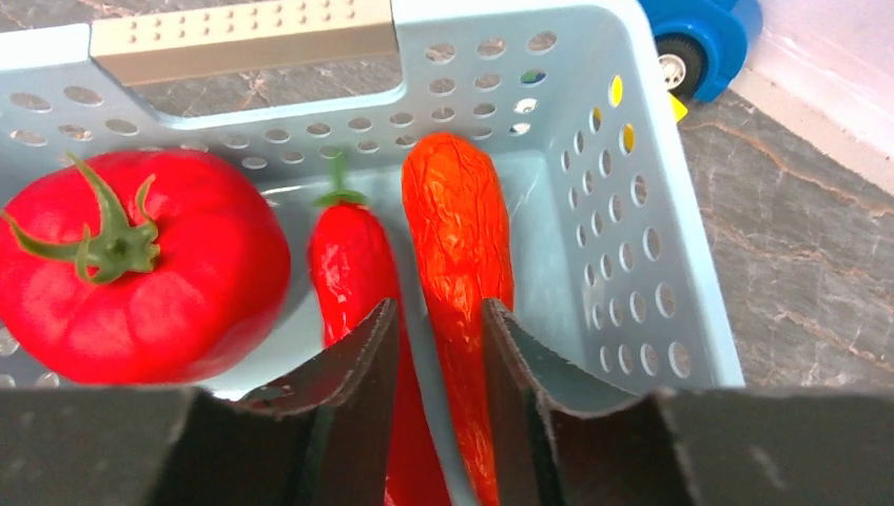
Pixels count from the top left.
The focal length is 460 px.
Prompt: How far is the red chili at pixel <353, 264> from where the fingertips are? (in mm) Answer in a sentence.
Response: From the fingertips, the distance to the red chili at pixel <353, 264> comes to 33 mm.

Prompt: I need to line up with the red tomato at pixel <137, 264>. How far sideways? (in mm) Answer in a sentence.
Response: In the left-right direction, the red tomato at pixel <137, 264> is displaced from the claw by 82 mm to the left.

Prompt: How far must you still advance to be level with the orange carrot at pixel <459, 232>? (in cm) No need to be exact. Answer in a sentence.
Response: In the gripper's forward direction, the gap from the tips to the orange carrot at pixel <459, 232> measures 2 cm.

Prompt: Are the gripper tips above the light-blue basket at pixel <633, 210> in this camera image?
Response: No.

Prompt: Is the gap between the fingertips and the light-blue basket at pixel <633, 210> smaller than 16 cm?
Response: Yes

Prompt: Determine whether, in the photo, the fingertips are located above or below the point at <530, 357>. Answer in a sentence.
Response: The fingertips appear above the point at <530, 357> in the photo.

